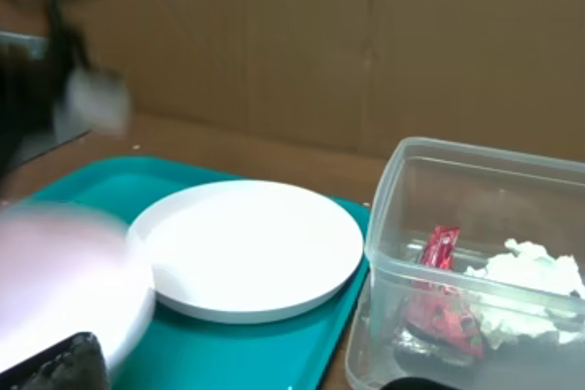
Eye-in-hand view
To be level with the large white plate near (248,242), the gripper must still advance 30.2 cm.
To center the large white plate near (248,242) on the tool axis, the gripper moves 9.0 cm left and 16.6 cm down.
